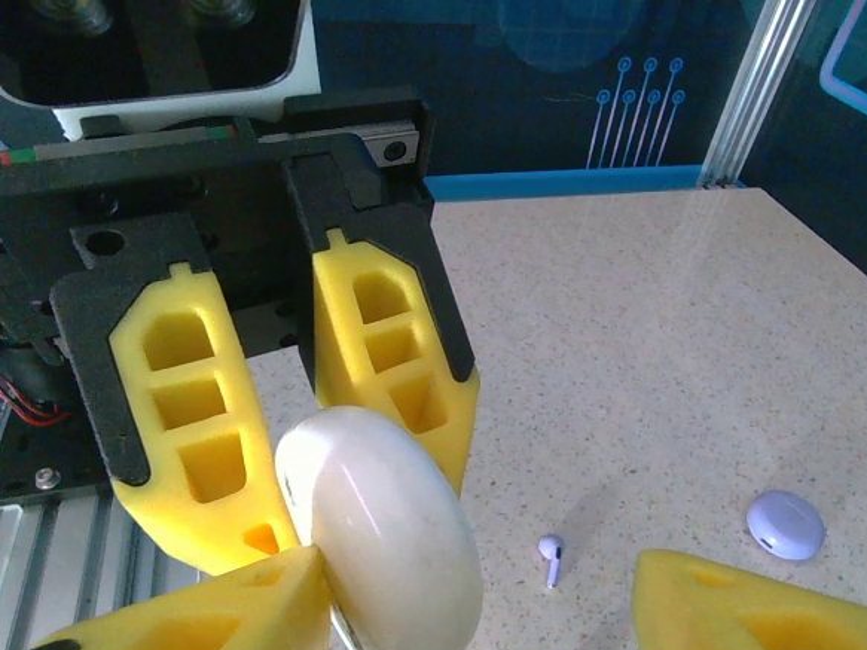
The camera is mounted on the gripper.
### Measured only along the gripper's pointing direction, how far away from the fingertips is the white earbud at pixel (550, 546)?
20.9 cm

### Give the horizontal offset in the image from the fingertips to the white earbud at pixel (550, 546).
4.3 cm right

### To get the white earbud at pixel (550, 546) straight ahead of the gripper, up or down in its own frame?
down

